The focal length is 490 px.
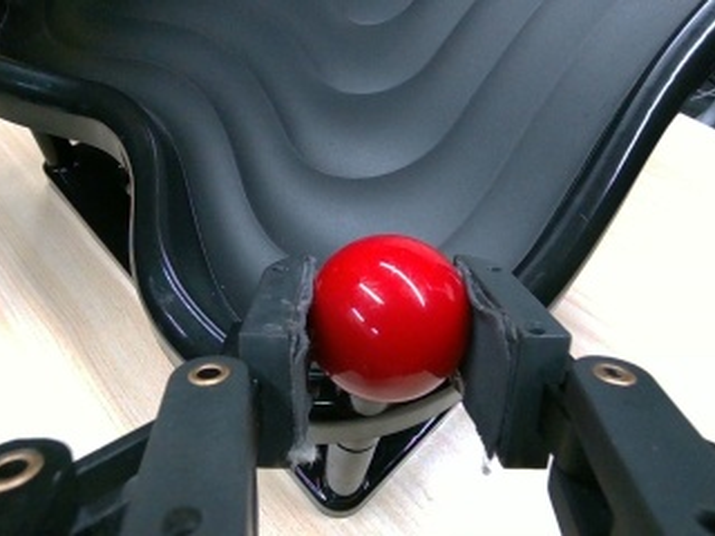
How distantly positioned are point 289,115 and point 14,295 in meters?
0.181

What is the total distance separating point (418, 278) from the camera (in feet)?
0.289

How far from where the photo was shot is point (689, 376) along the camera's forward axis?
25.2 cm

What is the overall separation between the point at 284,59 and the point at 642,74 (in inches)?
4.78

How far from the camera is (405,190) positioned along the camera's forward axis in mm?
161

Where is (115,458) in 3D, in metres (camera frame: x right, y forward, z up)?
(-0.033, 0.064, -0.026)

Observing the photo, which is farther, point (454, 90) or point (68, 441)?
point (68, 441)

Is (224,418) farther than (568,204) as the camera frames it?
No

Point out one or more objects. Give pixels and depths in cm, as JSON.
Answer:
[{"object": "red ball knob", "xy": [387, 316], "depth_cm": 8.5}]

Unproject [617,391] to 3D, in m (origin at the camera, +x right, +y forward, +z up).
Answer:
(0.035, 0.066, -0.017)

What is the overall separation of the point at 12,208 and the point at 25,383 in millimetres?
120

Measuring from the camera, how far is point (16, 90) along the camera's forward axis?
6.75 inches

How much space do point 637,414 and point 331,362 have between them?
0.158 ft

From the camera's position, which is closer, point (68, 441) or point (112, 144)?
point (112, 144)

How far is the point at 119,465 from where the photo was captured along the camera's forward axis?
64 millimetres

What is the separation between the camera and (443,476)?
0.210m

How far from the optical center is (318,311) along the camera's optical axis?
0.090 metres

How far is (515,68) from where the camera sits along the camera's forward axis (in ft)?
0.499
